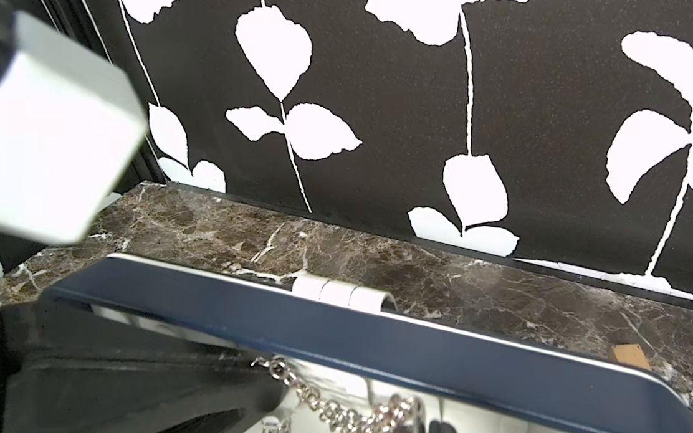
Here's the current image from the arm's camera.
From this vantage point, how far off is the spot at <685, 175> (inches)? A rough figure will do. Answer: That's 12 in.
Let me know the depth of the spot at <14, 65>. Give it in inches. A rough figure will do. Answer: Approximately 3 in.
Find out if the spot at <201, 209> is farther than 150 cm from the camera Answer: No
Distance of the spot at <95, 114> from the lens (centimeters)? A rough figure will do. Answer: That's 8 cm.
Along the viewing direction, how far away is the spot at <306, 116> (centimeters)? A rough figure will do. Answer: The spot at <306, 116> sits about 51 cm away.
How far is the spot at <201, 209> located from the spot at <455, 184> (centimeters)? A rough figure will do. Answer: That's roughly 37 cm.
